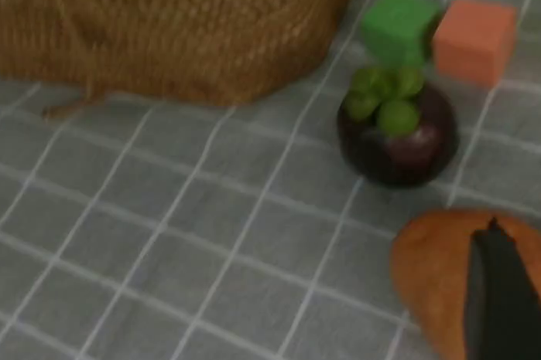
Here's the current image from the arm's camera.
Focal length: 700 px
Turning the picture 90 degrees clockwise into portrait, which half would hold the mangosteen, the bottom or top?

bottom

If one sentence says the mangosteen is not left of centre and another says the mangosteen is not right of centre, which sentence is correct, the first or the second?

the first

